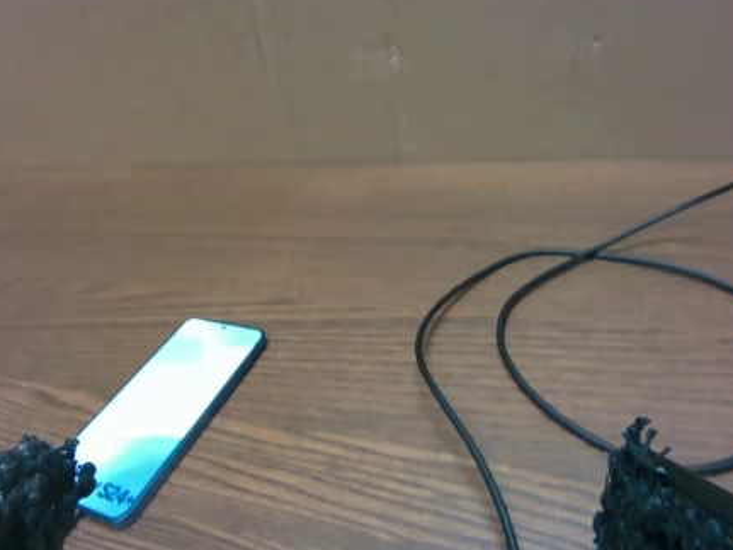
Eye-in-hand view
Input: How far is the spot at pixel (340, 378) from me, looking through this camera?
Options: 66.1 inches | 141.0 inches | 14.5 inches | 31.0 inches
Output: 14.5 inches
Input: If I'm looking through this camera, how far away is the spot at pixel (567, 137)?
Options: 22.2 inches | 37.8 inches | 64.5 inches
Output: 22.2 inches
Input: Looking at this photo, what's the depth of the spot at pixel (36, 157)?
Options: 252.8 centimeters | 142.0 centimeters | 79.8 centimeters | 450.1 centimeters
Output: 79.8 centimeters
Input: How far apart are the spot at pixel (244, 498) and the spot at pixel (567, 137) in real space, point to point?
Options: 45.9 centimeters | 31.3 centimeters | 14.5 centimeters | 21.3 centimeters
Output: 45.9 centimeters
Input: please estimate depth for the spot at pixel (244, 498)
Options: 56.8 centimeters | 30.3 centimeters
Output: 30.3 centimeters
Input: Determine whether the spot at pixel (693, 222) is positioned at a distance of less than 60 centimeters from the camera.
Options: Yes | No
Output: Yes
